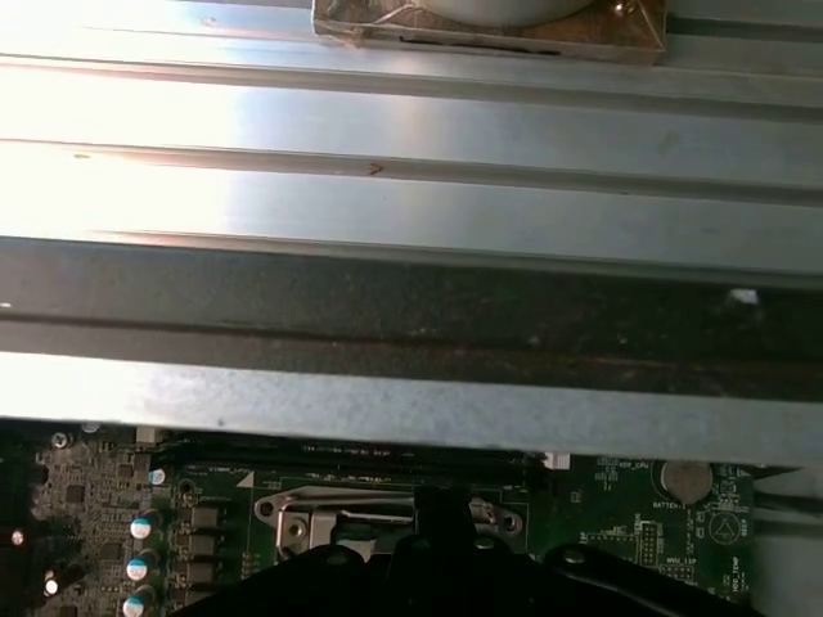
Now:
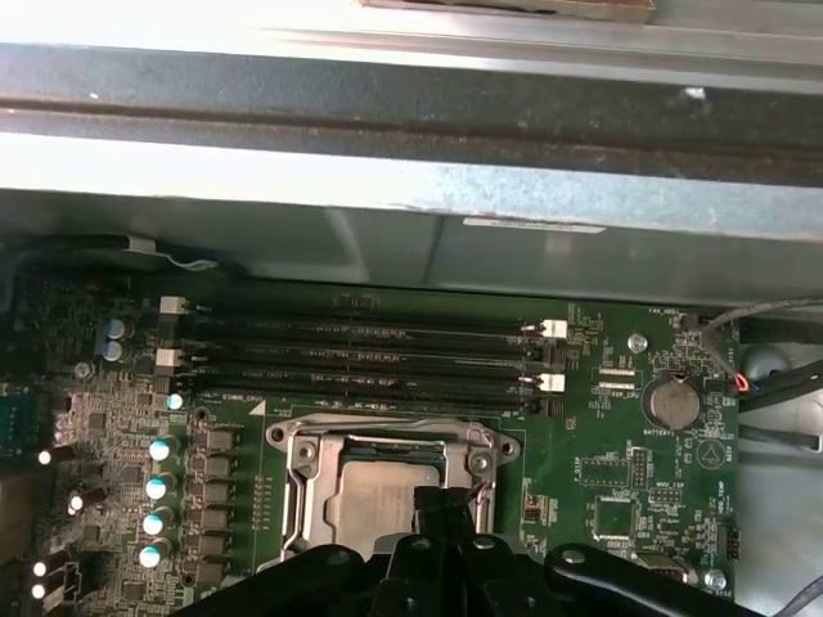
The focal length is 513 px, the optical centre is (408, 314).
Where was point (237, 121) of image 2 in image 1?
[182, 331]
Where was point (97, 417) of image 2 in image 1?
[75, 489]
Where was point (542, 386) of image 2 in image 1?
[545, 462]
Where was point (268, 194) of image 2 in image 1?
[221, 423]
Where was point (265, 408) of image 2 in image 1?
[253, 480]
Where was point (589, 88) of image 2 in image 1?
[616, 291]
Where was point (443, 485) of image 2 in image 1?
hidden
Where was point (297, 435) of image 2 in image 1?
[287, 510]
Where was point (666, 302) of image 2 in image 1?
hidden
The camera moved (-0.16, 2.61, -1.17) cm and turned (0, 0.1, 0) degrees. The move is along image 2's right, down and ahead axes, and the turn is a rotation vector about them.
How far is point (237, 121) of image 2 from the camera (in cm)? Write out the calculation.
Same point in image 1: (182, 331)
Lens distortion: small
Corrected for the turn = (182, 331) rotated by (0, -0.1, 0) degrees = (181, 331)
Shift in y = 331 - 121 = 210 px
Pixels from centre = 331 - 314 = 17 px
Depth = (focal length * move down - pixels from centre * move ahead) / shift = (513 * 2.61 - 17 * (-1.17)) / 210 = (1338.93 - (-19.89)) / 210 = 1358.82 / 210 = 6.5 cm
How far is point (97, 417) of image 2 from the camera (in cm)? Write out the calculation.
Same point in image 1: (75, 489)
Lens distortion: small
Corrected for the turn = (75, 489) rotated by (0, -0.1, 0) degrees = (74, 489)
Shift in y = 489 - 417 = 72 px
Pixels from centre = 489 - 314 = 175 px
Depth = (focal length * move down - pixels from centre * move ahead) / shift = (513 * 2.61 - 175 * (-1.17)) / 72 = (1338.93 - (-204.75)) / 72 = 1543.68 / 72 = 21.4 cm
